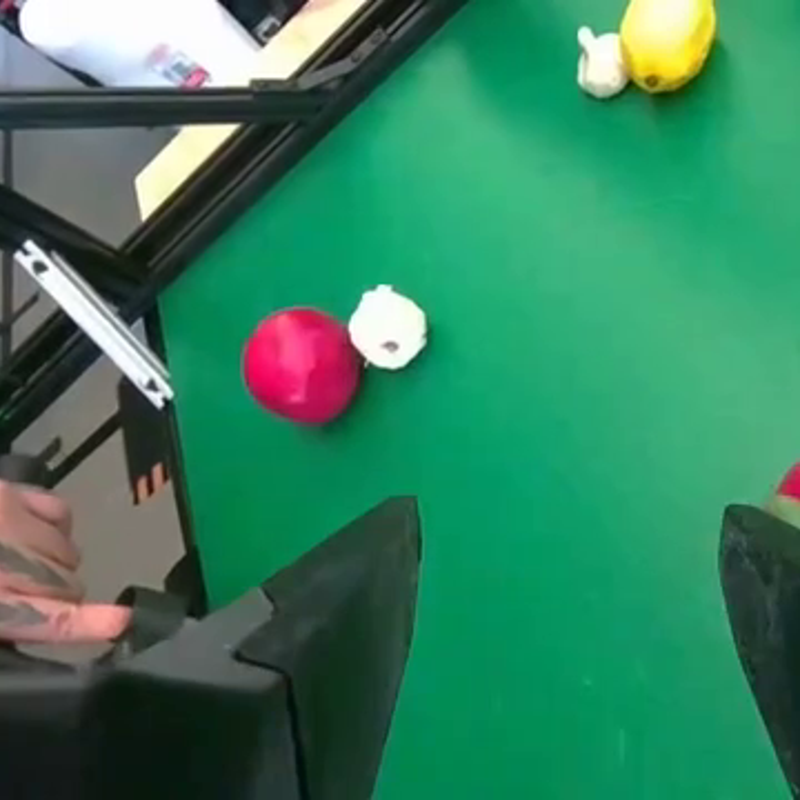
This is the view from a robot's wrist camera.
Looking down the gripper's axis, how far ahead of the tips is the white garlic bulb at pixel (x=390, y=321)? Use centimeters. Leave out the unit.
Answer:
30.4
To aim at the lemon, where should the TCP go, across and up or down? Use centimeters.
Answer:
right 7.5, up 9.0
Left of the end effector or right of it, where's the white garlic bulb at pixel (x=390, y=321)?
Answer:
left
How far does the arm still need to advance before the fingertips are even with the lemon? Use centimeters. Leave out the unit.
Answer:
32.1
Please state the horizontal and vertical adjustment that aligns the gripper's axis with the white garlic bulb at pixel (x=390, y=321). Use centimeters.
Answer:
left 7.8, down 4.4
